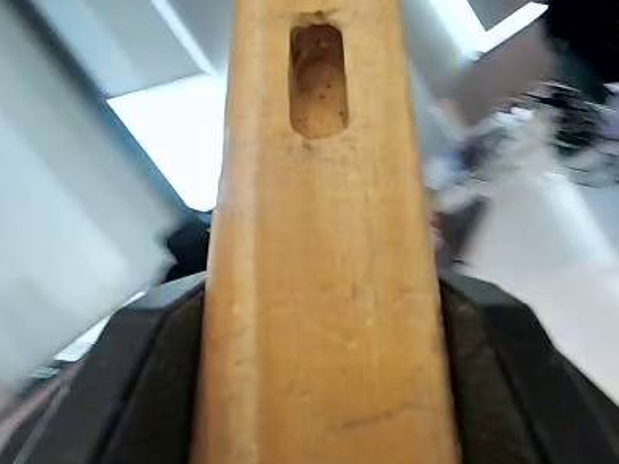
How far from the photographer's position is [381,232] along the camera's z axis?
0.08 meters

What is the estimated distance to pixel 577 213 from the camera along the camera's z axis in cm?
75.4

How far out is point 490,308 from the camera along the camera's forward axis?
0.229ft

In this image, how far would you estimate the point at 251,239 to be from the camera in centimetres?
8.1

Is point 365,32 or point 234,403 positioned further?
point 365,32

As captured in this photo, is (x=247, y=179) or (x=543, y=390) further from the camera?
(x=247, y=179)

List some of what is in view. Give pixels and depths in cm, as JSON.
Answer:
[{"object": "loose leg", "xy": [318, 164], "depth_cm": 8.6}]

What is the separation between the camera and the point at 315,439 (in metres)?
0.07

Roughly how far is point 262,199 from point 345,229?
0.050 ft

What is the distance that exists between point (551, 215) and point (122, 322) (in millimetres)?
860

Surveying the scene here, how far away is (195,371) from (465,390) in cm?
4.2

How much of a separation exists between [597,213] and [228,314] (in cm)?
78.5

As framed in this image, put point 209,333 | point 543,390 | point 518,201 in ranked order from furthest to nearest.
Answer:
point 518,201 > point 209,333 > point 543,390

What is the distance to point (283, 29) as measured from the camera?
9.8 centimetres

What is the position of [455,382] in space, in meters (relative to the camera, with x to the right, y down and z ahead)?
(0.023, 0.024, 0.072)

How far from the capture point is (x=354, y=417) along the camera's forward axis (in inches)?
2.68

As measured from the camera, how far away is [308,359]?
0.236ft

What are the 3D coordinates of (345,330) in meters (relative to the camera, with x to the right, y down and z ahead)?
(0.006, 0.015, 0.073)
